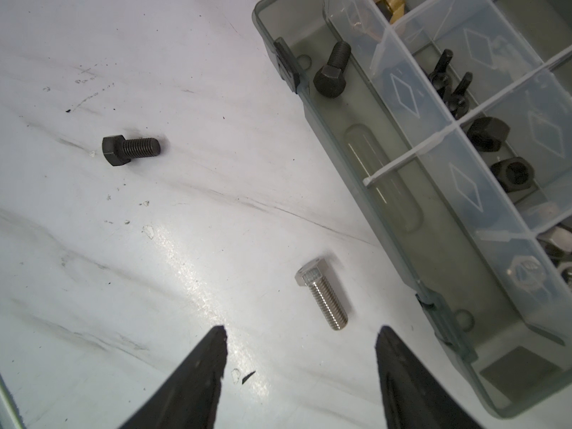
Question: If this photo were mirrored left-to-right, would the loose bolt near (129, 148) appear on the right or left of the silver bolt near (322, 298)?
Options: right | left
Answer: right

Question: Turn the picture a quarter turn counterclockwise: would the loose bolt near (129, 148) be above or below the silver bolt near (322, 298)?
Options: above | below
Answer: below

